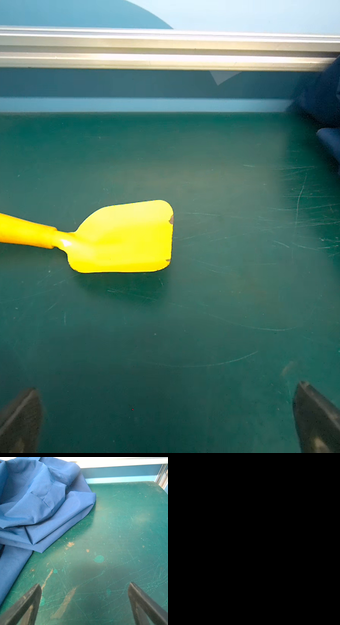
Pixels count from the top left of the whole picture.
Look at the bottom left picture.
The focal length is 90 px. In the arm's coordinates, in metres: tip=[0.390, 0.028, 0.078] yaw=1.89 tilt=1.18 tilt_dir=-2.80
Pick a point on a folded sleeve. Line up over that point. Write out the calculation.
Folded sleeve: at (37, 518)
Where the gripper would land: (82, 600)
Error right in the image ≈ -0.094 m
Error up in the image ≈ 0.134 m
Image right, in the arm's axes = (cos(yaw), sin(yaw)) = (cos(1.89), sin(1.89)) = (-0.314, 0.949)
Image up, in the arm's axes = (-sin(yaw), cos(yaw)) = (-0.949, -0.314)
Move = error right · image right + error up · image up = -0.094 · (-0.314, 0.949) + 0.134 · (-0.949, -0.314) = (-0.098, -0.131) m
New position = tip + move = (0.390, 0.028) + (-0.098, -0.131) = (0.292, -0.103) m
Length of the move = √((-0.098)² + (-0.131)²) = 0.164 m
Lined up before moving (within 0.02 m)? 0.164 ≥ 0.02, so no
